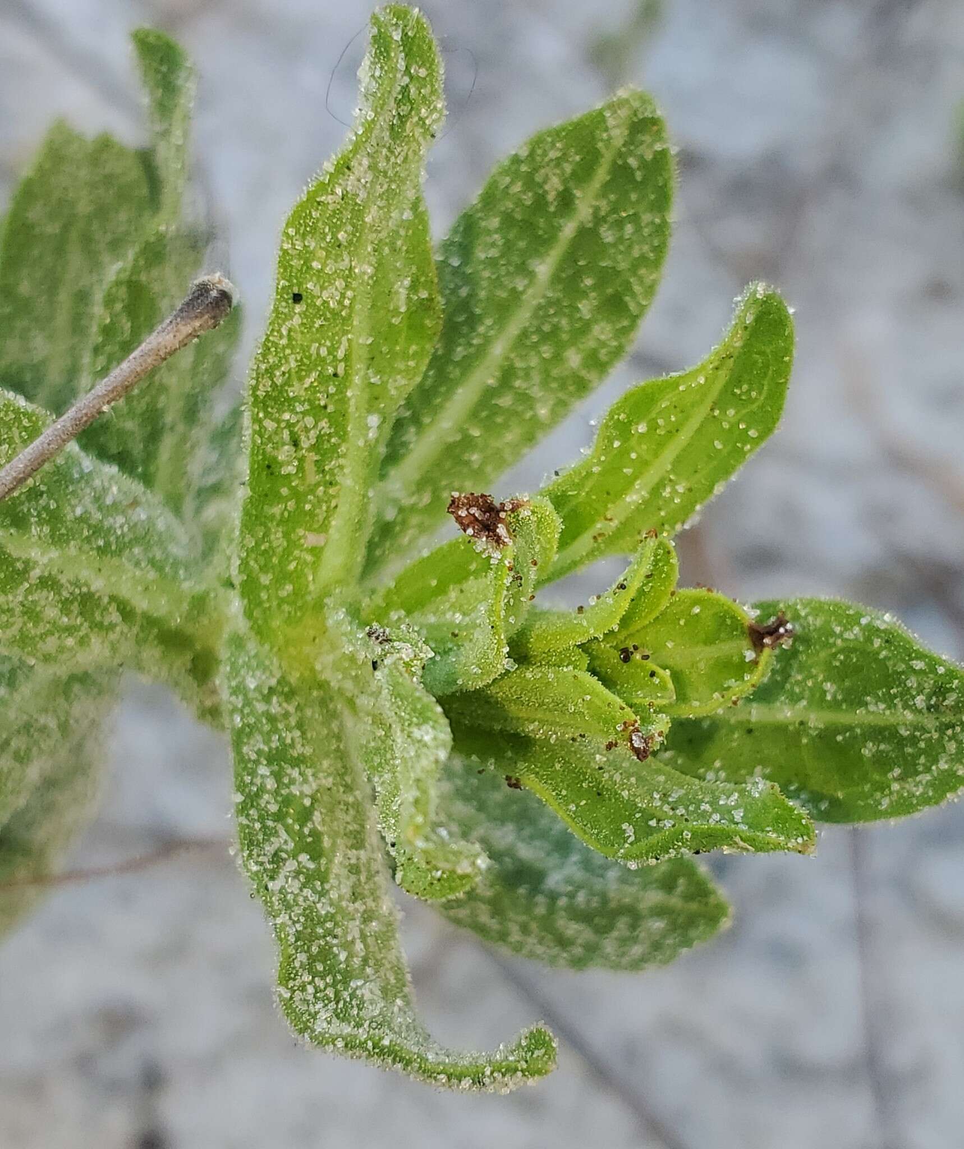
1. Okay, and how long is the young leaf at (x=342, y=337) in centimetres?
3.6
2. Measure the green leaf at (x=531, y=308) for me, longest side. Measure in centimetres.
3.5
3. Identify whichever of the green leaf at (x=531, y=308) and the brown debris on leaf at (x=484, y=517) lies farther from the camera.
green leaf
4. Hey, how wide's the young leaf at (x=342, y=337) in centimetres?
0.9
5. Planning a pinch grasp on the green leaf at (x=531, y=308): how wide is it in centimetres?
1.3
